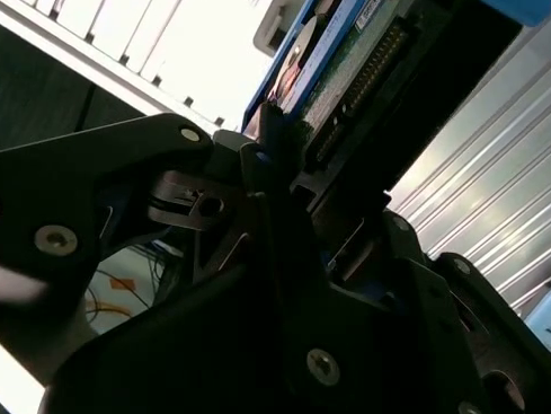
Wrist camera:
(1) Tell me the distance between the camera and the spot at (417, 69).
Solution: roughly 0.109 m
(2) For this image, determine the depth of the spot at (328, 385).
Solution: roughly 0.068 m
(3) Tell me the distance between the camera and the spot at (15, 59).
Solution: roughly 1.289 m
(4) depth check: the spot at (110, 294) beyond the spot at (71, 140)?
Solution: yes
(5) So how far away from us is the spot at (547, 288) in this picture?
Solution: roughly 0.573 m
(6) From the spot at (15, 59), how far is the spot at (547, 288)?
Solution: roughly 1.436 m
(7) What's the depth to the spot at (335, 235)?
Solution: roughly 0.134 m
